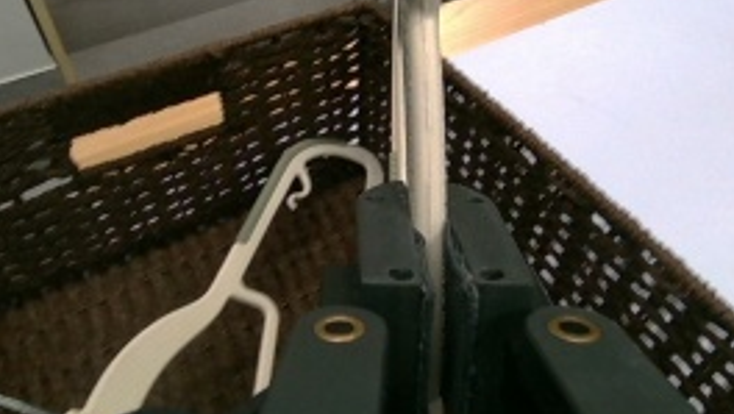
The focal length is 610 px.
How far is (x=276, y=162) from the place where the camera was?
14.65 inches

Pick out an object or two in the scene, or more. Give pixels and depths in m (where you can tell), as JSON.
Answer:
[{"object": "basket", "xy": [601, 243], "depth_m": 0.240}, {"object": "hanger", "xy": [421, 76]}]

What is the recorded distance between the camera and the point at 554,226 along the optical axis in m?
0.262

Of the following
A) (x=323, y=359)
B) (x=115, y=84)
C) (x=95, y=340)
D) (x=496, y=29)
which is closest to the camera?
(x=323, y=359)

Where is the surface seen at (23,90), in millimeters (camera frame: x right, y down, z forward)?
(-776, -264, 1339)

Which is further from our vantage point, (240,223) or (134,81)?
(240,223)

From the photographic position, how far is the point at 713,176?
0.416m

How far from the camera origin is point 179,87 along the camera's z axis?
0.994 feet

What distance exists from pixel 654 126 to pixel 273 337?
32.4cm

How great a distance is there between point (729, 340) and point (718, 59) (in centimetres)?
39.0

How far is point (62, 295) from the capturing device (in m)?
0.332

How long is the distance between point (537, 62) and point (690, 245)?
0.649 feet

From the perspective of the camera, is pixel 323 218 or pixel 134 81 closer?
pixel 134 81

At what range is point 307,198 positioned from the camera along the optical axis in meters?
0.383

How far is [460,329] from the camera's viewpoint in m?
0.083

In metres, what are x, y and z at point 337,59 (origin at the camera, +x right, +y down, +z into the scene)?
(-0.017, -0.085, 0.346)

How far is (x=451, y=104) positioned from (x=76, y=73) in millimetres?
1389

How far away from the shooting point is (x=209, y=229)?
0.365m
